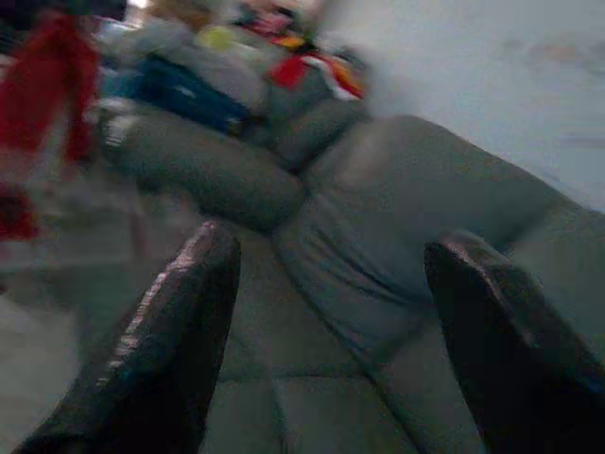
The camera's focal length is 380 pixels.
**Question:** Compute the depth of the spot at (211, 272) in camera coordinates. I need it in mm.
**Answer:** 74 mm.

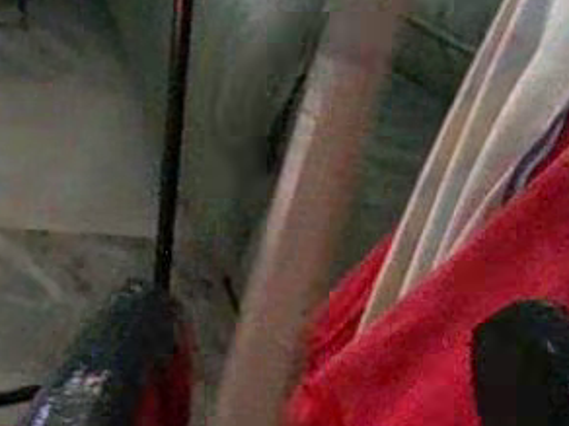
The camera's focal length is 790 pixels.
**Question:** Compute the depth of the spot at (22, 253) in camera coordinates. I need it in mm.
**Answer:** 889 mm.

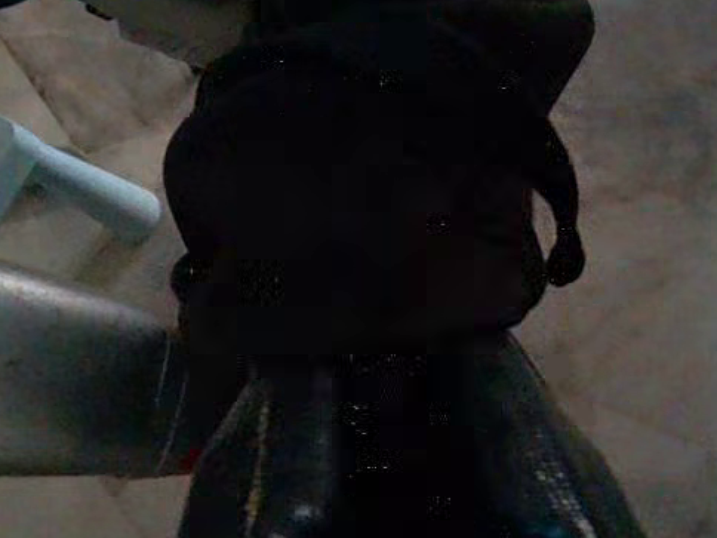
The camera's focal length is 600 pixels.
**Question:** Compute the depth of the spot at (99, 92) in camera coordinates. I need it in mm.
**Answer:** 1014 mm.

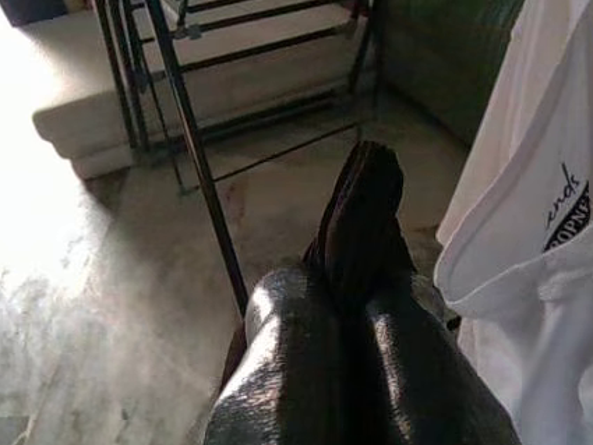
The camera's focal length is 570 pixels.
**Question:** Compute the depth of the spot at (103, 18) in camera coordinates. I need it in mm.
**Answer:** 961 mm.

